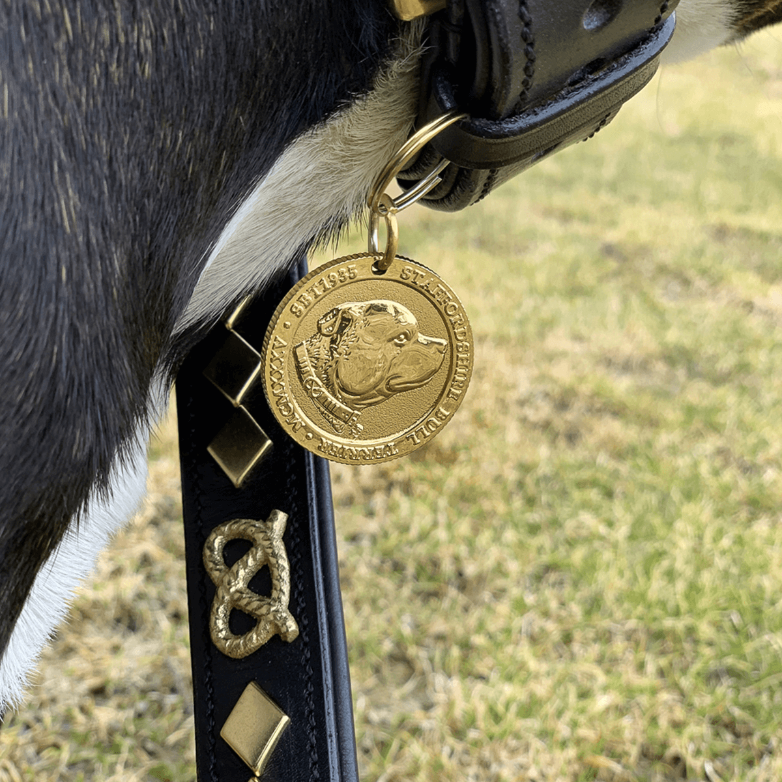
How broad is the gold coin pendant?
(A) 1.7 cm
(B) 3.8 cm
B
Roughly how long would you say the gold rope knot ornament is?
(A) 0.9 cm
(B) 1.6 cm
(C) 4.6 cm
(D) 2.7 cm
D
Along the viewing direction, how far away is the gold rope knot ornament?
(A) 8.6 cm
(B) 17.0 cm
(C) 23.8 cm
(D) 12.1 cm
C
